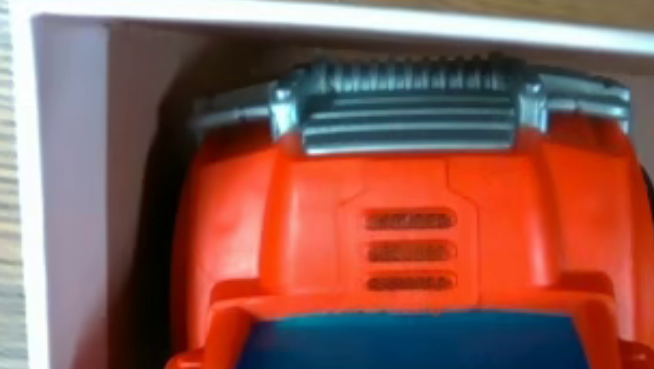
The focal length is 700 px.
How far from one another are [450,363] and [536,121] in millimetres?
32

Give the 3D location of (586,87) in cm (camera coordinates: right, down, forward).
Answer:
(3.4, -1.3, 9.0)

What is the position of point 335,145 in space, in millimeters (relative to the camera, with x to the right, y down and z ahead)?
(1, -4, 83)

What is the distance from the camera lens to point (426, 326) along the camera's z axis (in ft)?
0.243

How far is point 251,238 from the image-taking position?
3.25 inches

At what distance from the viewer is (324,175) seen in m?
0.081

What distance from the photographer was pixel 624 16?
142mm

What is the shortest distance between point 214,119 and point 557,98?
1.76 inches

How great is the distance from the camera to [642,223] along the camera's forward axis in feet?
0.262

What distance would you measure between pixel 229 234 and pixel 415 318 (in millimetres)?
24

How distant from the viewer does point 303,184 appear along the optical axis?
0.081m

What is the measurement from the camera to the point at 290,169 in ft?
0.269

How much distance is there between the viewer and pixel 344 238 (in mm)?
79

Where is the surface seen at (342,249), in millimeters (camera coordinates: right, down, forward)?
(2, 7, 78)

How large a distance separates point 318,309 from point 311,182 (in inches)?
0.57

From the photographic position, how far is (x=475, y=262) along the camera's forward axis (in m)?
0.076
